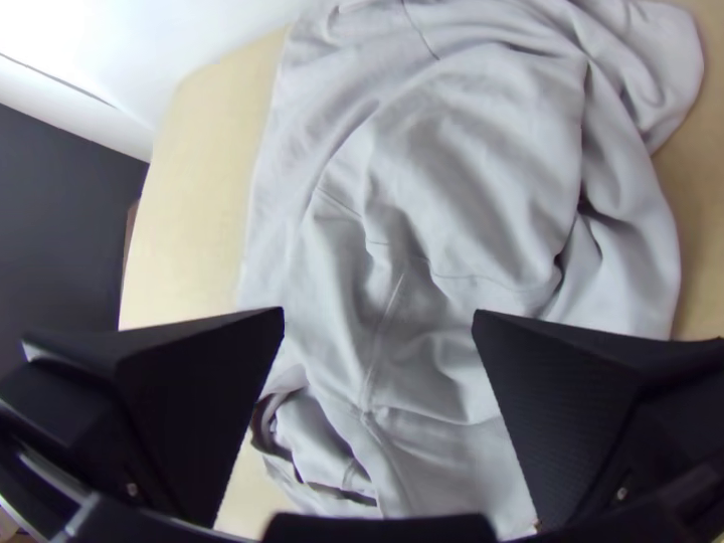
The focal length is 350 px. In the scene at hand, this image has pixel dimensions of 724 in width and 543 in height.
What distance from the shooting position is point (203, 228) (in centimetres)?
38.8

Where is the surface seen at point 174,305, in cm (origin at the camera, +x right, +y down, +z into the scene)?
(-24.8, 5.1, 41.0)

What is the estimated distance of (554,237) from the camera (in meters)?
0.184

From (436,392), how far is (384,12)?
35.2cm

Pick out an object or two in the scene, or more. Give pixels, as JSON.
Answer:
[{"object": "creased shirt", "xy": [472, 171]}]

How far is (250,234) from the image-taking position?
334 mm

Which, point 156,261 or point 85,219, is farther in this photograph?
point 85,219

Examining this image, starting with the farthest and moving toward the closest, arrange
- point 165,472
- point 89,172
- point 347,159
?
point 89,172 > point 347,159 > point 165,472

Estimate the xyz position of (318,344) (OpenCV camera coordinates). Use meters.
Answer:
(-0.033, 0.056, 0.260)

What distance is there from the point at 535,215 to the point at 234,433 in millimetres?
190

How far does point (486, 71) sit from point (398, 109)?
75 mm

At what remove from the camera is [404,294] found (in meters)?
0.231

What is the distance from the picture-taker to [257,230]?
32.8 cm

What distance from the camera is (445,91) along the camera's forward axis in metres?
0.232

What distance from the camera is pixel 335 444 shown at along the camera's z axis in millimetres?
231

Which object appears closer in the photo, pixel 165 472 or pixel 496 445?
pixel 165 472

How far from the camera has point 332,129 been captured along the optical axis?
29.4cm

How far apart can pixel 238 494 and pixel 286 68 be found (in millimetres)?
493
